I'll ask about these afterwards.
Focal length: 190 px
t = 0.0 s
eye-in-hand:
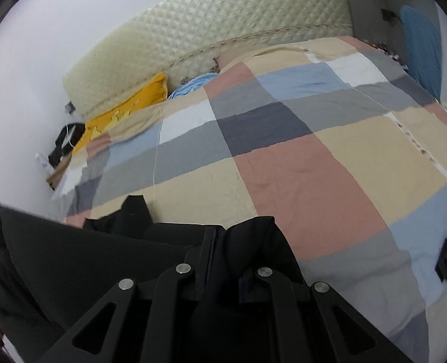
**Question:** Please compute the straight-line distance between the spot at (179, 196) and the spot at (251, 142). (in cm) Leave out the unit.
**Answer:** 18.6

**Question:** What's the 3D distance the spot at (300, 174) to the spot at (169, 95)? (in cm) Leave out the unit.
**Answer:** 79.2

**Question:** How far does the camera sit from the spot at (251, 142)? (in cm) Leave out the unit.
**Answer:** 38.8

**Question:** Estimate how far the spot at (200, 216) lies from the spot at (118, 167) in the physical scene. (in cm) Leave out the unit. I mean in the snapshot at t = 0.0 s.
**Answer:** 39.3

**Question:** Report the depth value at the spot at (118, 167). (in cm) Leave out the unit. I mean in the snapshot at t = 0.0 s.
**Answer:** 53.8

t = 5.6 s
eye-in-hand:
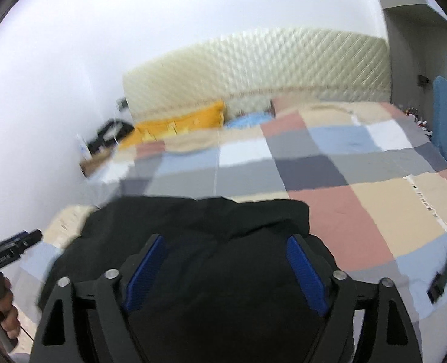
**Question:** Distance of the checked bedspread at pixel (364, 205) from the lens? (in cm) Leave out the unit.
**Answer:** 35.0

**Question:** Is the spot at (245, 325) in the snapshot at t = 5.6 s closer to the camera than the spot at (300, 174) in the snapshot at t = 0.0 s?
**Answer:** Yes.

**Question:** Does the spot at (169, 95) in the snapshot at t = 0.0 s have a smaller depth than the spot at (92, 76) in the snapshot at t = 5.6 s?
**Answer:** Yes.

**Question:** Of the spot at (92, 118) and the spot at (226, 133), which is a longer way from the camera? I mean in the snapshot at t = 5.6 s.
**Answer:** spot at (92, 118)

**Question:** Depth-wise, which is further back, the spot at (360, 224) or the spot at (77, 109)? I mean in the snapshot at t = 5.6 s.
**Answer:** spot at (77, 109)

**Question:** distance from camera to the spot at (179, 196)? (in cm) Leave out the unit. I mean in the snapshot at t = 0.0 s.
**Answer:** 36.0

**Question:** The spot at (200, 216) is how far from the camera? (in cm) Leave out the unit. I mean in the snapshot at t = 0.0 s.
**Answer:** 31.3

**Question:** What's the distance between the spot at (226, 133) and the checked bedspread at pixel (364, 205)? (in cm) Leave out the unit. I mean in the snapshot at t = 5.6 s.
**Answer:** 62.2

